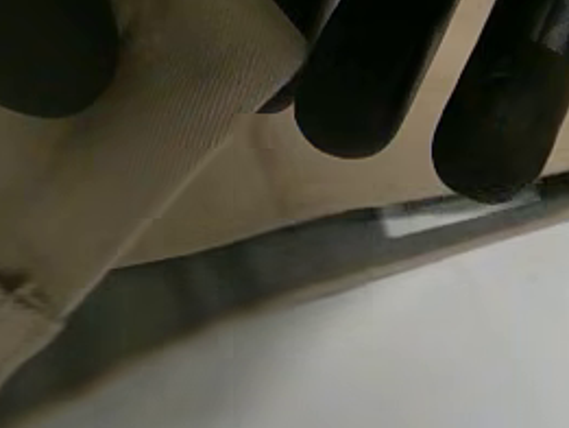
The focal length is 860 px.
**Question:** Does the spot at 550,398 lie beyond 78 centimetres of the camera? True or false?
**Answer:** False

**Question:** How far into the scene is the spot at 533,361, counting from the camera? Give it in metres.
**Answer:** About 0.330 metres from the camera.

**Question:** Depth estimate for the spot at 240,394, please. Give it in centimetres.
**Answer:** I'd estimate 26.7 centimetres.

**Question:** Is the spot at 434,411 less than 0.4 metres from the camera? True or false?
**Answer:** True

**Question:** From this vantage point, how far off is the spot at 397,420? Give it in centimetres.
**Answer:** Its depth is about 29.1 centimetres.

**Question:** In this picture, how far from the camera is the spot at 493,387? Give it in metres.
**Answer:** I'd estimate 0.316 metres.

